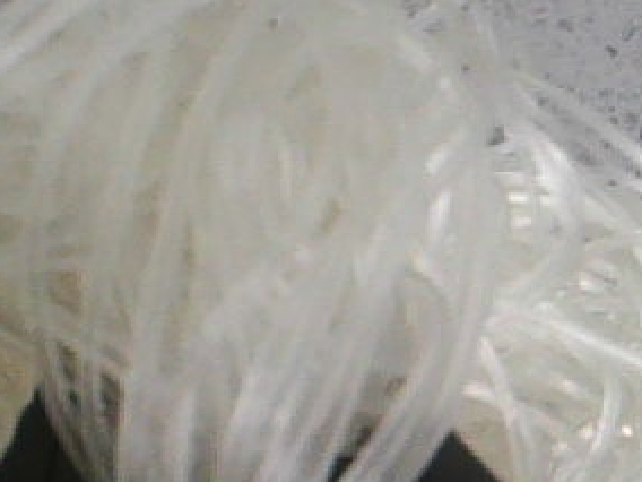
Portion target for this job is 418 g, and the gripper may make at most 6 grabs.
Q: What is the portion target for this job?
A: 418 g
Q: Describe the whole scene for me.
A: A big bunch of pale, see-through strands that look like vermicelli fills most of the view, and more shiny strands lie to the right. Dark shapes show along the bottom edge, and part of a speckled surface is visible at the top right. The picture is slightly blurry.
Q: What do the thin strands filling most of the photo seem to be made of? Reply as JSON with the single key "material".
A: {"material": "noodle, probably starch or rice"}
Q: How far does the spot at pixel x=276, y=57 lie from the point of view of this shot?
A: 11.2 centimeters.
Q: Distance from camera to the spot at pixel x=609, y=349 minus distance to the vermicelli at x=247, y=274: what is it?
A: 6.5 centimeters.
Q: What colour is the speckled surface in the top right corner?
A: It is light grey with darker specks.
